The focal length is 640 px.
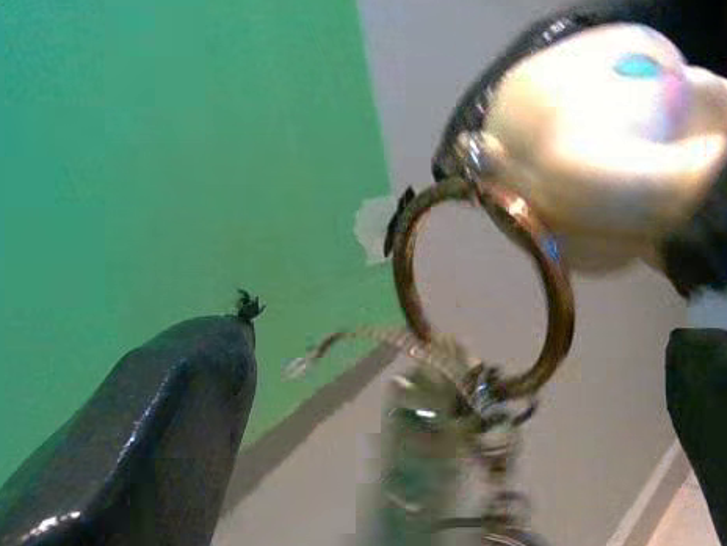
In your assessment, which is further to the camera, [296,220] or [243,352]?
[296,220]

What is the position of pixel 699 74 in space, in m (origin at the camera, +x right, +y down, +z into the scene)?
(0.043, -0.025, 0.079)

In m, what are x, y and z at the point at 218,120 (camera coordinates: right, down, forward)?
(-0.076, -0.081, 0.346)

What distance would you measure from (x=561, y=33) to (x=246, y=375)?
0.243 feet

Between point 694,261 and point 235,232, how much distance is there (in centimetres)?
31.3

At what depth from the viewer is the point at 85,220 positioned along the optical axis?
0.31 metres

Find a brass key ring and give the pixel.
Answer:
(553, 302)

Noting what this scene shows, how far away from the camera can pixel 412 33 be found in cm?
45.2

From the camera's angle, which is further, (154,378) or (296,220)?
(296,220)

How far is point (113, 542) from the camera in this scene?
0.197ft

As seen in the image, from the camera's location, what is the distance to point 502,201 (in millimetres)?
84

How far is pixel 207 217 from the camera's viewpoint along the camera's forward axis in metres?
0.35

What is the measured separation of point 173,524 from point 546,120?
6.5 cm

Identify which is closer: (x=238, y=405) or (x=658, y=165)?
(x=658, y=165)

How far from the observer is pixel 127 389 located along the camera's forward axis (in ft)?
0.24

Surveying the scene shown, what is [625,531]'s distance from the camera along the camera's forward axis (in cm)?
88.0

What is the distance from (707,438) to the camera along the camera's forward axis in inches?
3.33

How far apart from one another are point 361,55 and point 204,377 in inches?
14.33
